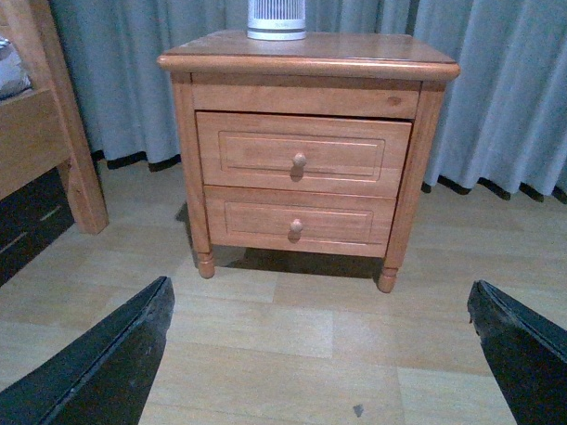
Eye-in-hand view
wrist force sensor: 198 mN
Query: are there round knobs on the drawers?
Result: yes, there are
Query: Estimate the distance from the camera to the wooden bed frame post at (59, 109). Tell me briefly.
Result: Estimated at 0.813 m.
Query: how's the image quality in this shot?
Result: it's fairly clear and evenly lit, with a slightly soft look.
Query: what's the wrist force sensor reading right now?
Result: the wrist force sensor reads 198 mN.
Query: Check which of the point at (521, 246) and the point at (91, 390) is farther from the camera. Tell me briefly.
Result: Looks like the point at (521, 246).
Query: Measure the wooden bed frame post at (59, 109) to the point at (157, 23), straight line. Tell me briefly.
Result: Roughly 0.404 m.
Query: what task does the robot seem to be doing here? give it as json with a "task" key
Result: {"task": "approaching or looking over a wooden nightstand"}
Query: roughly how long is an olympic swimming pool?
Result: 50 metres
